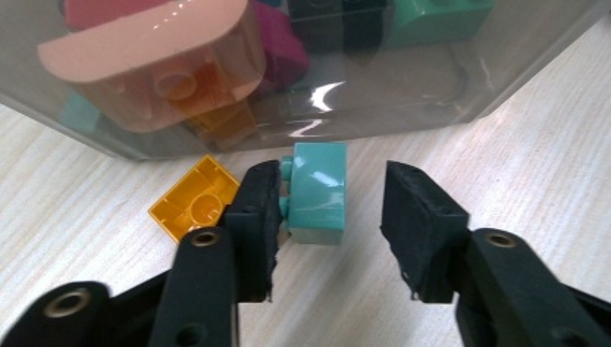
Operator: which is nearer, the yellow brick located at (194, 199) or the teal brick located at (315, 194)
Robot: Between the yellow brick located at (194, 199) and the teal brick located at (315, 194), the one more in the foreground is the teal brick.
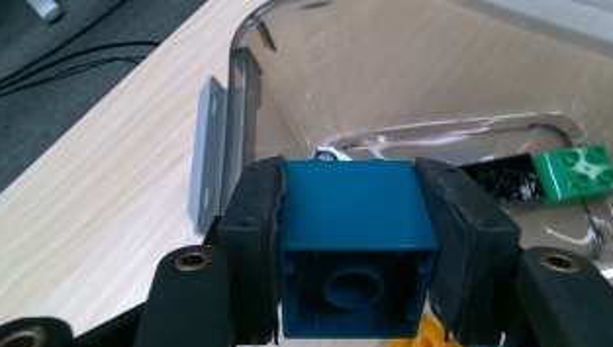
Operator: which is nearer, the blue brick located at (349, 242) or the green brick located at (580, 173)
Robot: Between the blue brick located at (349, 242) and the green brick located at (580, 173), the one more in the foreground is the blue brick.
